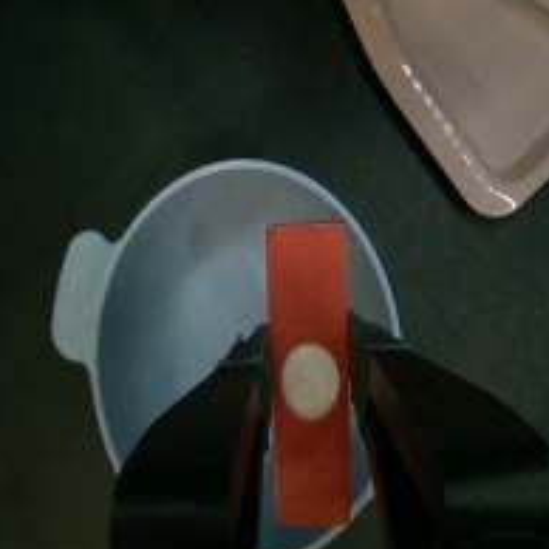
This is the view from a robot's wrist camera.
Q: Is there a pale blue bowl in this image? (yes/no)
A: yes
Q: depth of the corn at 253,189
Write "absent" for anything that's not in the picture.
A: absent
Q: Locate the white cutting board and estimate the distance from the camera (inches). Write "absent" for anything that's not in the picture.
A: absent
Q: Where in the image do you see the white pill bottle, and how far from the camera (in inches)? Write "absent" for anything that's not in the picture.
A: absent
